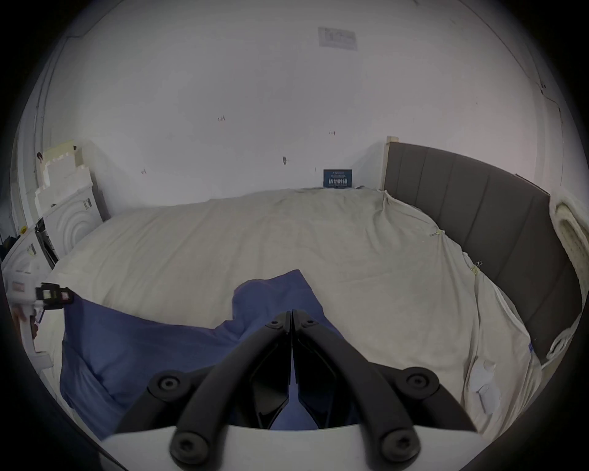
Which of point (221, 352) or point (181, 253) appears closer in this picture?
point (221, 352)

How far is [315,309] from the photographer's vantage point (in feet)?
1.01

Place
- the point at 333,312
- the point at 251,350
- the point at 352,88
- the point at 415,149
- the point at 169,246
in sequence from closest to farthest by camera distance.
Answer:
the point at 251,350 → the point at 333,312 → the point at 169,246 → the point at 415,149 → the point at 352,88

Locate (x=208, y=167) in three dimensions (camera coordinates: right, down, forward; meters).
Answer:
(-0.515, -0.404, 0.904)

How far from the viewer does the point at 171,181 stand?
36.11 inches

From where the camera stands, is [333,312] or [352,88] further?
[352,88]

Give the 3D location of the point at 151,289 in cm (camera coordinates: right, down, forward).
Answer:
(-37.3, 13.8, 34.0)

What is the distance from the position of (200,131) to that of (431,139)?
148.5cm

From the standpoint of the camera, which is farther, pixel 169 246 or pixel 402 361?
pixel 169 246

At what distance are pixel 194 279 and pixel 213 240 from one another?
0.568 ft

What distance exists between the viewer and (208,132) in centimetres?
79.8

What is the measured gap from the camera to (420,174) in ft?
1.88

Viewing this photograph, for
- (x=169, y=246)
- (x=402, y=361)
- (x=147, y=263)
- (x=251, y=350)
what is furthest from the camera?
(x=169, y=246)

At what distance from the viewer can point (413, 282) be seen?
1.091 ft

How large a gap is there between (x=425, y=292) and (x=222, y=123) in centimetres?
112.6

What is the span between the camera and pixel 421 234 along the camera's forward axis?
47.9cm

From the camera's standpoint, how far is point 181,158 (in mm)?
853

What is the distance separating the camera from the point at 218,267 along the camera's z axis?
420 millimetres

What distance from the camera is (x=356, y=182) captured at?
1004 millimetres

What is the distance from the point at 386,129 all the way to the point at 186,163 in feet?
4.03

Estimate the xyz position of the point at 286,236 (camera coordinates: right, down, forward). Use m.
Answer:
(-0.026, 0.003, 0.530)

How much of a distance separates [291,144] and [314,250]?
2.254ft

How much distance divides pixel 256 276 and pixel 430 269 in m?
0.44
